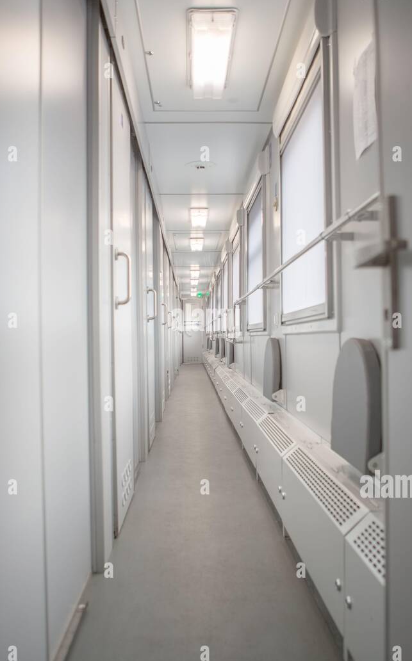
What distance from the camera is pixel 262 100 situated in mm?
3342

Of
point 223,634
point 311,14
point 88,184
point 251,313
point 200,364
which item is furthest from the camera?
point 200,364

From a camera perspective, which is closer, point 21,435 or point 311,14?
point 21,435

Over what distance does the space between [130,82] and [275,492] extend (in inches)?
110

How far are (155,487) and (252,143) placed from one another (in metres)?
3.30

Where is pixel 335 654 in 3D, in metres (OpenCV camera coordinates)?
(0.45, 1.14, 1.38)

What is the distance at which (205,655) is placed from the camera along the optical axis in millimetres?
1375

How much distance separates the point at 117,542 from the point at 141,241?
2423 mm

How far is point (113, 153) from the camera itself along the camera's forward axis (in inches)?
92.1

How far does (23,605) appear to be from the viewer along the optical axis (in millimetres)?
978

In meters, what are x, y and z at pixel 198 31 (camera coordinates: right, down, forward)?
(-0.04, -1.76, 2.51)

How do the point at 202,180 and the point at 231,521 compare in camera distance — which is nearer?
the point at 231,521

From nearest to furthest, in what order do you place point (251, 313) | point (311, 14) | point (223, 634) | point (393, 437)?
1. point (393, 437)
2. point (223, 634)
3. point (311, 14)
4. point (251, 313)

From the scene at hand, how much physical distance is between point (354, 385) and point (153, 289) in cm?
300

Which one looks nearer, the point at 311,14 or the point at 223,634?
the point at 223,634

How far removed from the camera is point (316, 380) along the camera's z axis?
91.7 inches

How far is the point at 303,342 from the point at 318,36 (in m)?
1.65

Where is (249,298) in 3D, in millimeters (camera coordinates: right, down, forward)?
(529, -384, 5007)

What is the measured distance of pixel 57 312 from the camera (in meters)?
1.47

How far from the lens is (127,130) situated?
116 inches

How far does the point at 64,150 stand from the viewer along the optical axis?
5.17 ft

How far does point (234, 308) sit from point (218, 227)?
5.21 ft

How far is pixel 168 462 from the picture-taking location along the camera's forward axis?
3.72 m
